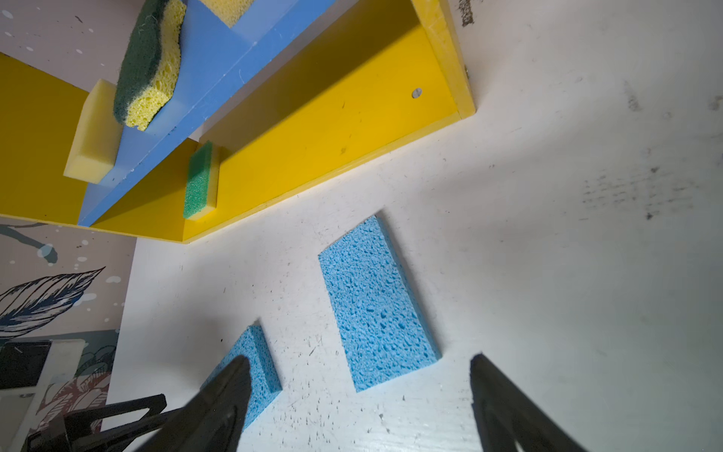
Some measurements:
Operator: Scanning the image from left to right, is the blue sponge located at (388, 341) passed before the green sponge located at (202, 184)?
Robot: no
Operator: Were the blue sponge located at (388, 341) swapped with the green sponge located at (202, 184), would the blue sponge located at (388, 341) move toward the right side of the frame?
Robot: no
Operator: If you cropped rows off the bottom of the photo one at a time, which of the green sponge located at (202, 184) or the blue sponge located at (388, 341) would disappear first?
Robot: the blue sponge
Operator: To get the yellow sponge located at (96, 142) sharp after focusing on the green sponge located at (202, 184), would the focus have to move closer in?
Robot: yes
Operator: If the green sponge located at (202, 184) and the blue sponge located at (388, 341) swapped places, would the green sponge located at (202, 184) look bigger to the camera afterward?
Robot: yes
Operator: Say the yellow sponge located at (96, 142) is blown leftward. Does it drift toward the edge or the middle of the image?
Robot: the edge
